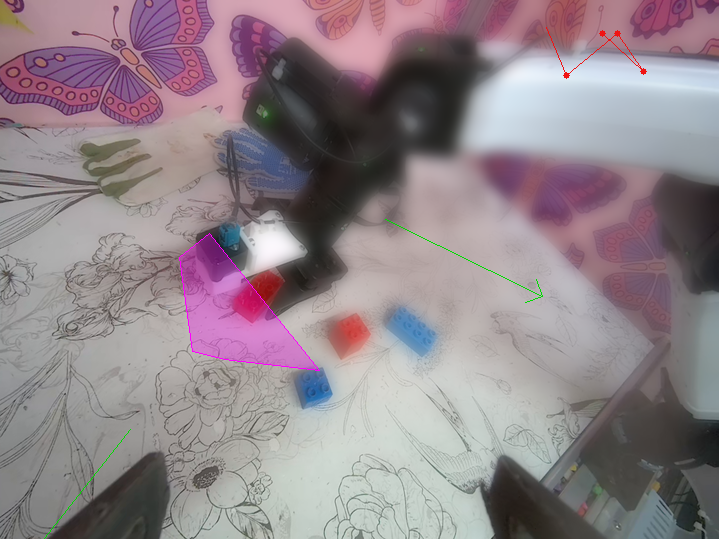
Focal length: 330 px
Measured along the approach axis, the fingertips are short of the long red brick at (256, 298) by 288 mm.
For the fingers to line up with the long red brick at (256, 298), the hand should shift 95 mm left.
